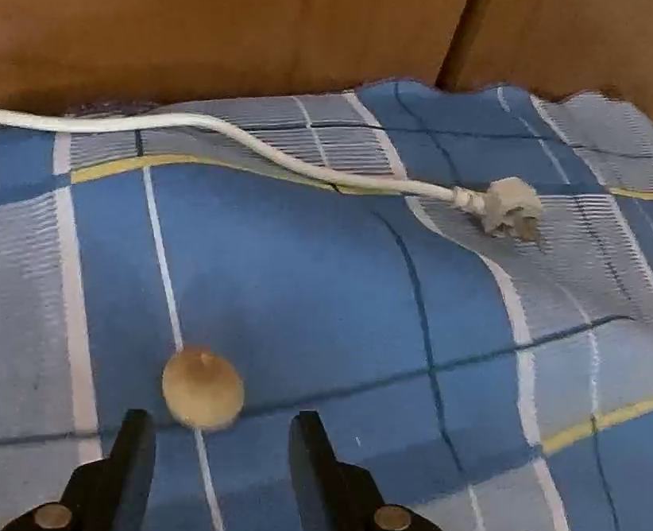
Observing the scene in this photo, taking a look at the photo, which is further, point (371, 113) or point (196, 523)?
point (371, 113)

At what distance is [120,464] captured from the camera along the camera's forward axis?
80mm

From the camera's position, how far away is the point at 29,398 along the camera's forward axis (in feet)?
0.477

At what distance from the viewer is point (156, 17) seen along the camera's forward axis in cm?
22.2

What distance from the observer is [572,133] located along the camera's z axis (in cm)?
35.6

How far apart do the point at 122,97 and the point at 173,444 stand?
0.198 m

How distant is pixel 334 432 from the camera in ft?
0.563

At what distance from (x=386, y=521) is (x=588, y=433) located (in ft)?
0.572

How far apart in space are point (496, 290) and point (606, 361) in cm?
6.9

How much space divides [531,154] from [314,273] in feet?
0.691

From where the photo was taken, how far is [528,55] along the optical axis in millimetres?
338

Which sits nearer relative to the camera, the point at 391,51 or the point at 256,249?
the point at 256,249

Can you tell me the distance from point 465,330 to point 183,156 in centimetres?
13.9

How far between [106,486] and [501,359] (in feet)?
0.534

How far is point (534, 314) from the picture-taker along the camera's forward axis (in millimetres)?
197

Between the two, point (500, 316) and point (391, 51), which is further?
point (391, 51)

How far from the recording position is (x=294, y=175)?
231 mm

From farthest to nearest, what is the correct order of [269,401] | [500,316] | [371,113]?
[371,113] → [500,316] → [269,401]

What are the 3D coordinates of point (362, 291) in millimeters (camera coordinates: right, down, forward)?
(14, 10, 189)

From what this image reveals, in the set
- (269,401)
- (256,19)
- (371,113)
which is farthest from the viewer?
(371,113)

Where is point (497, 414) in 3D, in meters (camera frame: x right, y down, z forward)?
(0.074, 0.060, 0.191)

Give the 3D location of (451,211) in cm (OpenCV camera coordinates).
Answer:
(6.4, -2.7, 24.2)

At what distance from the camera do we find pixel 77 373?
0.513 ft
